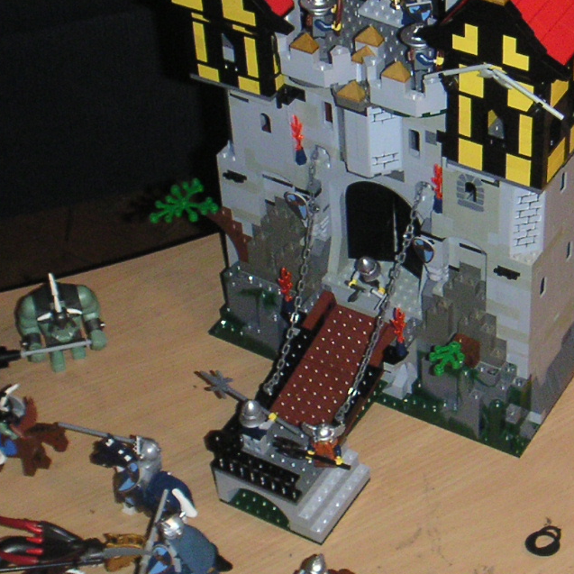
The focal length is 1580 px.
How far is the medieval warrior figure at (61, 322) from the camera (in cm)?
114.0
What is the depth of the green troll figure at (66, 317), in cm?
114.0
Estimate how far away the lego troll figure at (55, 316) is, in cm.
114.0
